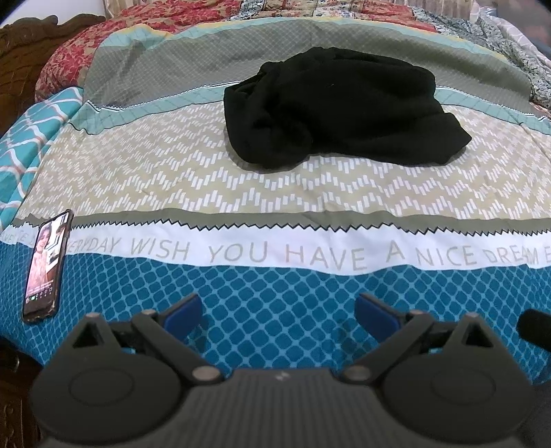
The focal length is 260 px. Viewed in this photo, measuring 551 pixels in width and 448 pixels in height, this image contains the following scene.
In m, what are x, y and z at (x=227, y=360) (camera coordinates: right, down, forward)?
(-0.036, 0.081, 0.153)

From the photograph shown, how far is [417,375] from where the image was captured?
0.05 m

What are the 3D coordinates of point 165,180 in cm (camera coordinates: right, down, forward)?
(-13.6, -6.6, 27.2)

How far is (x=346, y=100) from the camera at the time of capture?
24.1cm

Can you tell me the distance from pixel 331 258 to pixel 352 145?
141 mm

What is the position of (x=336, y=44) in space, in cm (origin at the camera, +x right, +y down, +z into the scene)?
(12.5, -43.6, 45.3)

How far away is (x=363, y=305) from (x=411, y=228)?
0.383 ft

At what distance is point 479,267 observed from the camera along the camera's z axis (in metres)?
0.17

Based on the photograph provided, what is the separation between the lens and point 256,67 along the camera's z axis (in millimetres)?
473

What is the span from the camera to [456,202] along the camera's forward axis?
222mm

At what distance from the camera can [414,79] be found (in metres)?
0.24

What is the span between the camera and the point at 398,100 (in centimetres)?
24.5

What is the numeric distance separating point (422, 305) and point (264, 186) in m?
0.18

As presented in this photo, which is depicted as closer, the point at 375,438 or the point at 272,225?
the point at 375,438

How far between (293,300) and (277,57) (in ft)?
1.81

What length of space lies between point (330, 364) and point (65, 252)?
1.029 feet

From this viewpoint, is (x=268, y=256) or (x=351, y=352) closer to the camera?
(x=351, y=352)

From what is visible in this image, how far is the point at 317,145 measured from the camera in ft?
0.90

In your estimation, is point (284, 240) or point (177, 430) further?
point (284, 240)

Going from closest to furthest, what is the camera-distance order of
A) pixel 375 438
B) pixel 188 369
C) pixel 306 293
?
1. pixel 375 438
2. pixel 188 369
3. pixel 306 293

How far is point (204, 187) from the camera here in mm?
258

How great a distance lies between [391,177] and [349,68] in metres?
0.13

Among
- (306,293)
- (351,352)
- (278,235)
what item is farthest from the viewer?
(278,235)
